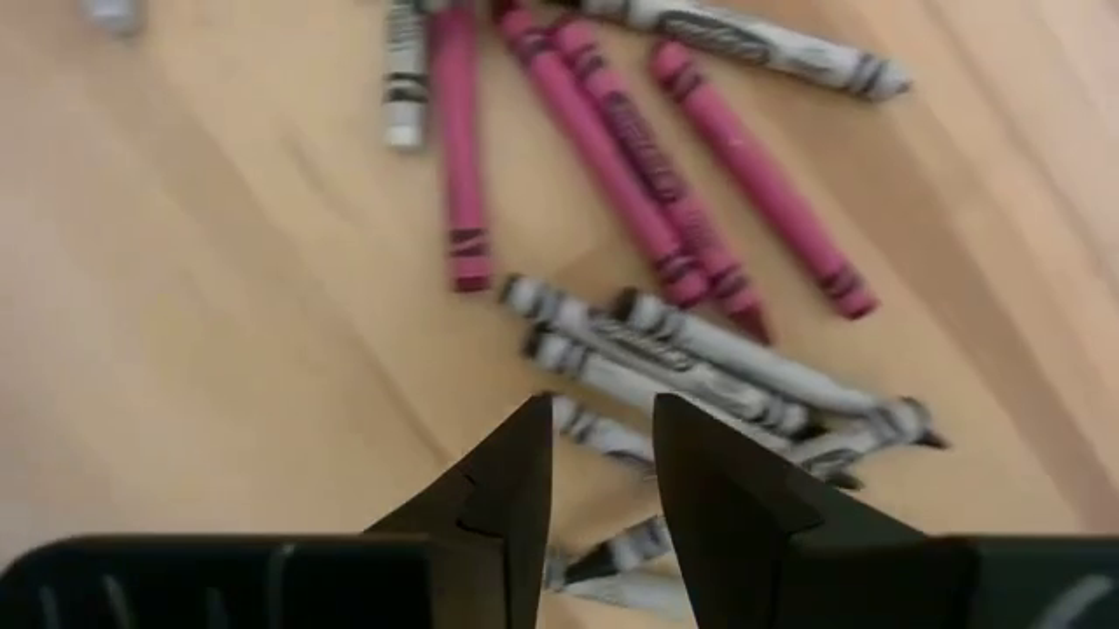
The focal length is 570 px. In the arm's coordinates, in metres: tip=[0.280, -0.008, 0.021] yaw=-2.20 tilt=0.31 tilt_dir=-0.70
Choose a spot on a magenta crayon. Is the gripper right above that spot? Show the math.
Magenta crayon: pixel (763, 182)
Going straight down, the gripper lands at: (598, 392)
Offset right in the picture ≈ 0.039 m
Offset up in the picture ≈ 0.049 m
Picture right, in the arm's axes = (cos(yaw), sin(yaw)) = (cos(-2.20), sin(-2.20)) = (-0.589, -0.808)
Picture up, in the arm's axes = (-sin(yaw), cos(yaw)) = (0.808, -0.589)
Move = offset right × picture right + offset up × picture up = 0.039 × (-0.589, -0.808) + 0.049 × (0.808, -0.589) = (0.017, -0.060) m
New position = tip + move = (0.280, -0.008) + (0.017, -0.060) = (0.297, -0.068) m
Distance to move = √(0.017² + (-0.060)²) = 0.062 m
Lined up (within 0.02 m)? 0.062 ≥ 0.02, so no
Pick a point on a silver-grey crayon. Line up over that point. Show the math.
Silver-grey crayon: pixel (534, 299)
Going straight down, the gripper lands at: (598, 392)
Offset right in the picture ≈ -0.015 m
Offset up in the picture ≈ 0.021 m
Picture right, in the arm's axes = (cos(yaw), sin(yaw)) = (cos(-2.20), sin(-2.20)) = (-0.589, -0.808)
Picture up, in the arm's axes = (-sin(yaw), cos(yaw)) = (0.808, -0.589)
Move = offset right × picture right + offset up × picture up = -0.015 × (-0.589, -0.808) + 0.021 × (0.808, -0.589) = (0.026, 0.000) m
New position = tip + move = (0.280, -0.008) + (0.026, 0.000) = (0.306, -0.008) m
Distance to move = √(0.026² + 0.000²) = 0.026 m
Already lined up (within 0.02 m)? 0.026 ≥ 0.02, so no
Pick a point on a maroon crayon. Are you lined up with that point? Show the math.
Maroon crayon: pixel (572, 35)
Going straight down, the gripper lands at: (598, 392)
Offset right in the picture ≈ -0.007 m
Offset up in the picture ≈ 0.081 m
Picture right, in the arm's axes = (cos(yaw), sin(yaw)) = (cos(-2.20), sin(-2.20)) = (-0.589, -0.808)
Picture up, in the arm's axes = (-sin(yaw), cos(yaw)) = (0.808, -0.589)
Move = offset right × picture right + offset up × picture up = -0.007 × (-0.589, -0.808) + 0.081 × (0.808, -0.589) = (0.070, -0.042) m
New position = tip + move = (0.280, -0.008) + (0.070, -0.042) = (0.350, -0.050) m
Distance to move = √(0.070² + (-0.042)²) = 0.082 m
Lined up (within 0.02 m)? 0.082 ≥ 0.02, so no
